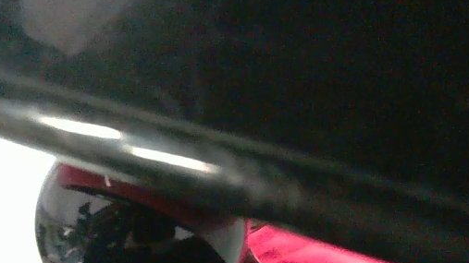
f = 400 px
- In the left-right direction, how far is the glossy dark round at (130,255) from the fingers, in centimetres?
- Probably 1.5 cm left.
